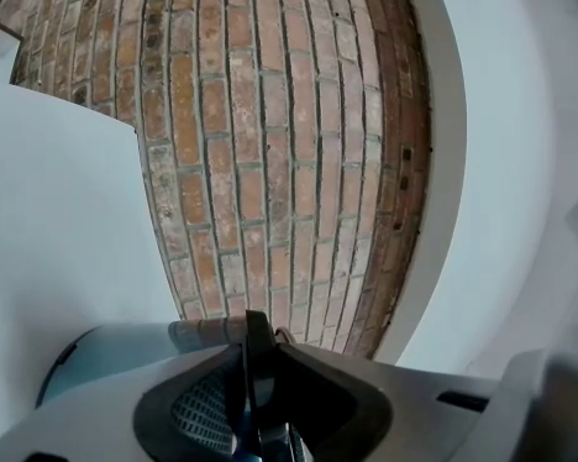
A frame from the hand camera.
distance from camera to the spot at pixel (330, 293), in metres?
Estimated at 0.514 m.
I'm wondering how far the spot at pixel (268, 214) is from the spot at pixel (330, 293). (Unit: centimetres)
29.1 cm or so.
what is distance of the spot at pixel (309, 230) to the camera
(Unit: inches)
About 17.2 in.
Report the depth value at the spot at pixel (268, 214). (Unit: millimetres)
The depth is 398 mm.
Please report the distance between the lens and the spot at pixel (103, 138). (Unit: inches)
Estimated at 6.9 in.
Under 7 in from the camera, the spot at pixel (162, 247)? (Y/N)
N
